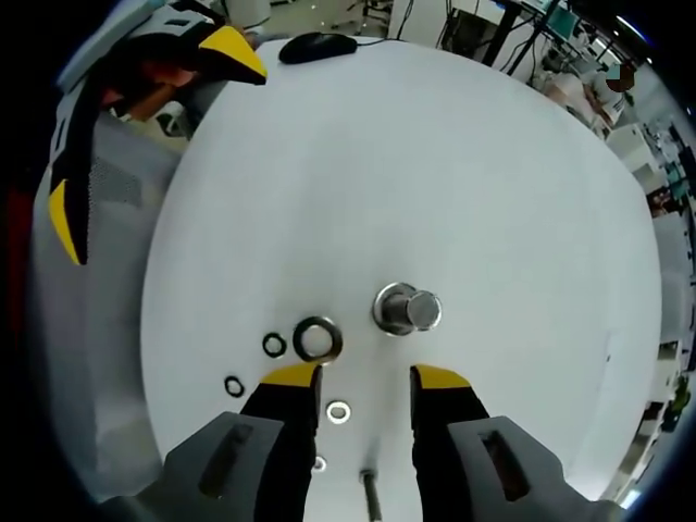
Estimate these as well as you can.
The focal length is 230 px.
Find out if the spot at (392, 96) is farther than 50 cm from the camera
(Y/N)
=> N
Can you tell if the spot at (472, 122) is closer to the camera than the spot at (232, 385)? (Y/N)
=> N
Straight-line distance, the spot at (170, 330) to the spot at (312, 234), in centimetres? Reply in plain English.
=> Straight-line distance, the spot at (170, 330) to the spot at (312, 234): 16.1 cm.
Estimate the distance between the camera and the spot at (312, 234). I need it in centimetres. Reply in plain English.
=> Relative to the camera, the spot at (312, 234) sits at a depth of 17.3 cm.
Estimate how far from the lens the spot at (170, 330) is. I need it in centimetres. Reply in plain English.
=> From the lens, the spot at (170, 330) is about 15.4 cm away.
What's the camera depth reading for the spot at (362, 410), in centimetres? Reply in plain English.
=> From the lens, the spot at (362, 410) is about 15.0 cm away.
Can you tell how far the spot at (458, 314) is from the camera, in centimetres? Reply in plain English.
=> The spot at (458, 314) appears at a camera distance of 16.5 cm.
